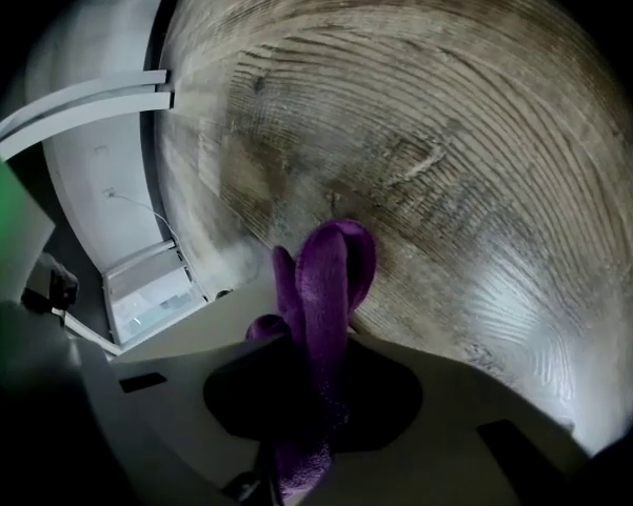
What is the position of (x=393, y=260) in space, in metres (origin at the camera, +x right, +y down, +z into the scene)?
(0.048, 0.005, 0.094)

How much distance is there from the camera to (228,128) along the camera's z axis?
142 mm

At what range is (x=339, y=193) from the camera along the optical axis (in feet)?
0.33

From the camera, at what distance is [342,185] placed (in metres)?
0.10

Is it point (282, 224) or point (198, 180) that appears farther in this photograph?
point (198, 180)

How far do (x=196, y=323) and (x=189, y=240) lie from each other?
59.9cm

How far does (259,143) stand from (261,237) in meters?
0.10

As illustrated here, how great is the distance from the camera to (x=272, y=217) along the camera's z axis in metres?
0.15

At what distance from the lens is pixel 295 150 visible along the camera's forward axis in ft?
0.35

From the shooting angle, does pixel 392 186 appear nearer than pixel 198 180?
Yes

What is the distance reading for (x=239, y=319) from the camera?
0.404ft

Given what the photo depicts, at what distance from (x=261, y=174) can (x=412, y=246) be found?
13.8cm

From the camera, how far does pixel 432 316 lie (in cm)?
9.0

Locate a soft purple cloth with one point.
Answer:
(324, 283)

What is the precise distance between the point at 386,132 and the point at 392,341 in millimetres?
150

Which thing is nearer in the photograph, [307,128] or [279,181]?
[307,128]

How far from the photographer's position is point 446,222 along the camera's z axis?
6.8cm

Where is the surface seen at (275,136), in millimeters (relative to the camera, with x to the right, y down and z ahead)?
(-33, -95, 110)
